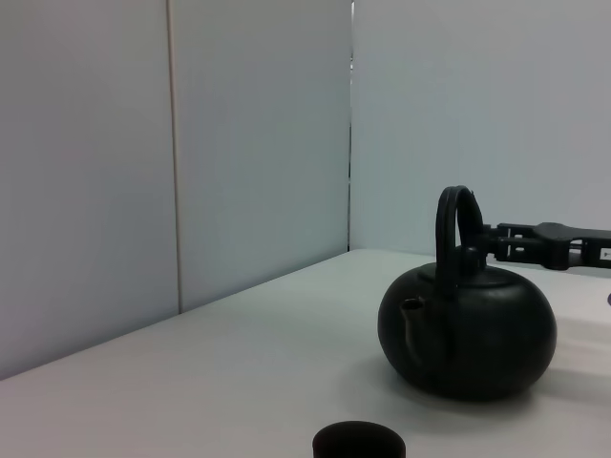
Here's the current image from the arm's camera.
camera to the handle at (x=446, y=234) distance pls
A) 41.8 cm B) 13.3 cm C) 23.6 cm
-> A
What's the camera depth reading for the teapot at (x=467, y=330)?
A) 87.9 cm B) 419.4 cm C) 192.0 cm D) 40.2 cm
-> D
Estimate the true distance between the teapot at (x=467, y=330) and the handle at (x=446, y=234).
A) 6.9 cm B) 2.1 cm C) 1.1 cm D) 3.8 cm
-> A
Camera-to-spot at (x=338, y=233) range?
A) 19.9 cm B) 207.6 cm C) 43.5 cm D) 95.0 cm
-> D
